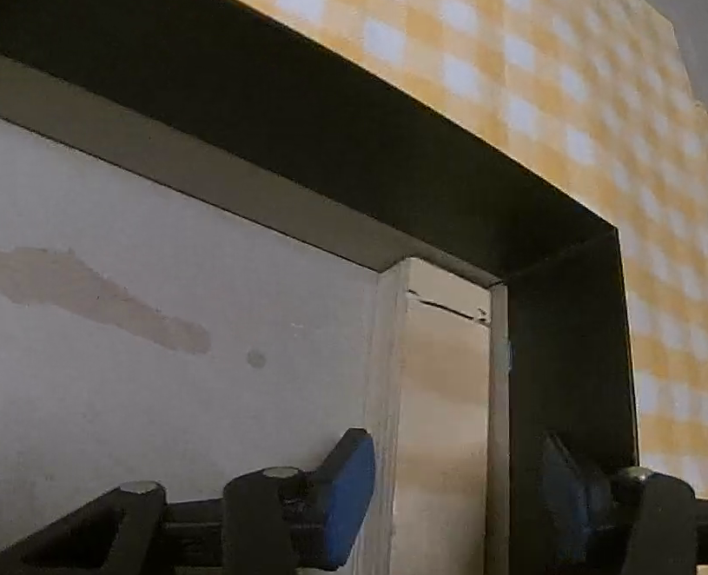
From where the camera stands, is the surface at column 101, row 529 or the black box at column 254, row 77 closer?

the surface at column 101, row 529

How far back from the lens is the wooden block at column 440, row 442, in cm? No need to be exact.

~18 centimetres

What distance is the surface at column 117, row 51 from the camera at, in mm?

~130 millimetres

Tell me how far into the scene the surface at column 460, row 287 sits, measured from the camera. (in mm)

~201 millimetres

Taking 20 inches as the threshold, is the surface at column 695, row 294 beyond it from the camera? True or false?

false

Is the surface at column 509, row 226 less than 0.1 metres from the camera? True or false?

false

